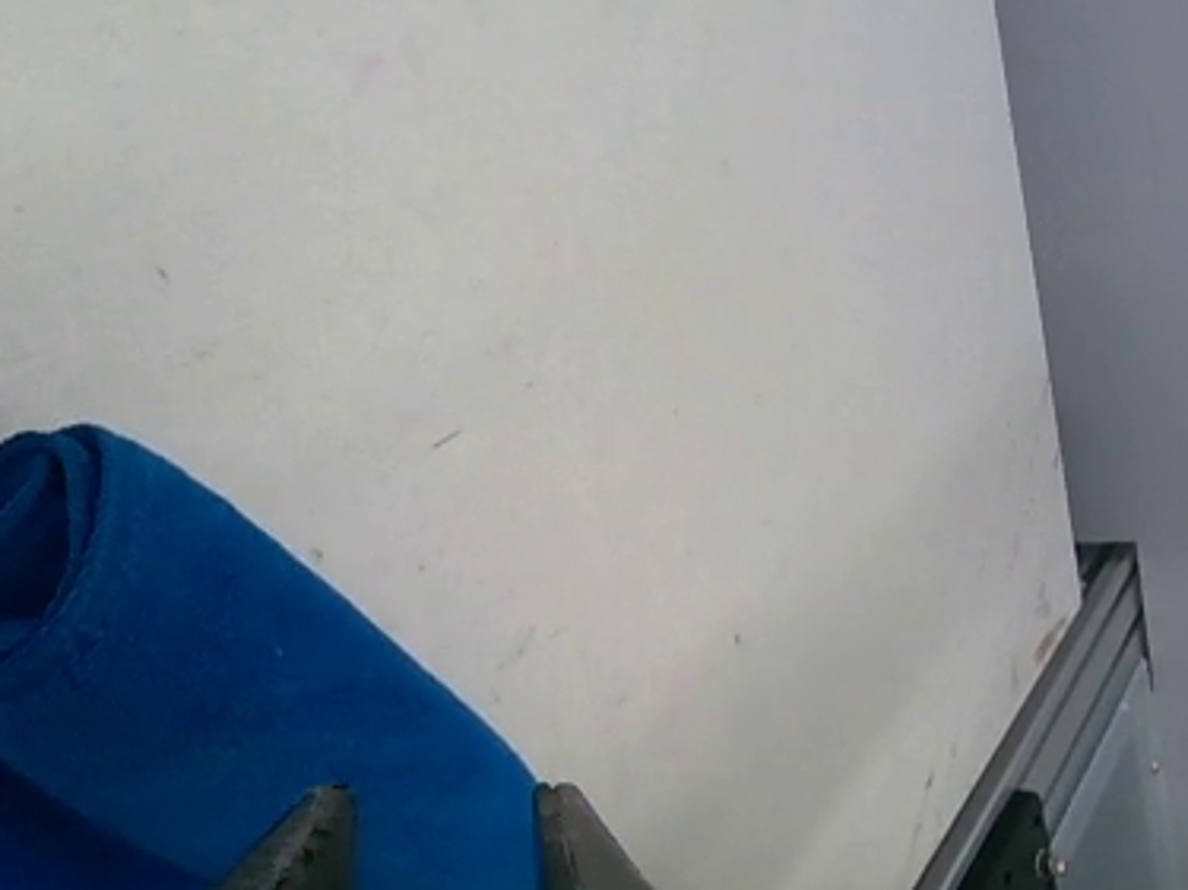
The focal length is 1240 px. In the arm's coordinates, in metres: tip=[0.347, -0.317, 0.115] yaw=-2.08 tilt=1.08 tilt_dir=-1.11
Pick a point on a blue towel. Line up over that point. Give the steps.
Blue towel: pixel (102, 685)
Spot straight below the gripper: (125, 735)
Offset right in the image ≈ -0.003 m
Offset up in the image ≈ 0.007 m
Image right, in the arm's axes = (cos(yaw), sin(yaw)) = (cos(-2.08), sin(-2.08)) = (-0.487, -0.873)
Image up, in the arm's axes = (-sin(yaw), cos(yaw)) = (0.873, -0.487)
Move = offset right × image right + offset up × image up = -0.003 × (-0.487, -0.873) + 0.007 × (0.873, -0.487) = (0.008, -0.001) m
Target = tip + move = (0.347, -0.317) + (0.008, -0.001) = (0.355, -0.318) m
Length of the move = √(0.008² + (-0.001)²) = 0.008 m
Lined up already (within 0.02 m)? 0.008 < 0.02, so yes
